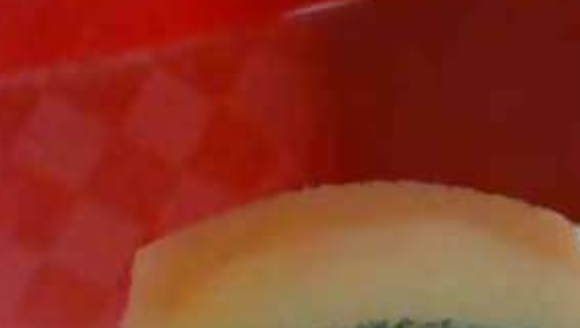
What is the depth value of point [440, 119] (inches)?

5.1 in

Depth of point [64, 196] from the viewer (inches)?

4.8 in

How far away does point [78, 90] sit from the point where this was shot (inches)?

4.7 in

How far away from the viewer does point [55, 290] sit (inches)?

4.8 in

